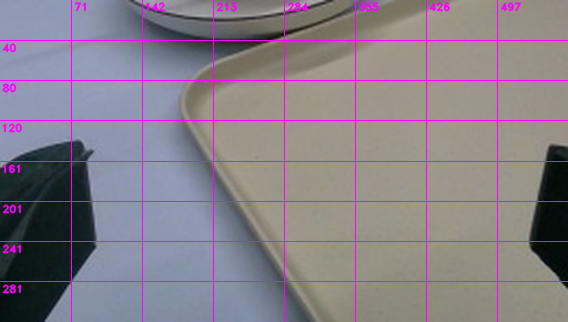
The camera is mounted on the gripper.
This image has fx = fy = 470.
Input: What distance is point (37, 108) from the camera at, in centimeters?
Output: 24.2
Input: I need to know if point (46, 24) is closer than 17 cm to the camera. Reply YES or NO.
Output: NO
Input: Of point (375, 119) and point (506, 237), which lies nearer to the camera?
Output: point (506, 237)
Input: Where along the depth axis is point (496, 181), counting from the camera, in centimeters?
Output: 20.0
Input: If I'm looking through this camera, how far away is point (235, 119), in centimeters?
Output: 22.9
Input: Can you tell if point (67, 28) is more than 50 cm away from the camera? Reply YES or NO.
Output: NO
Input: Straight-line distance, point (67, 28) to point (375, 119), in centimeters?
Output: 20.7
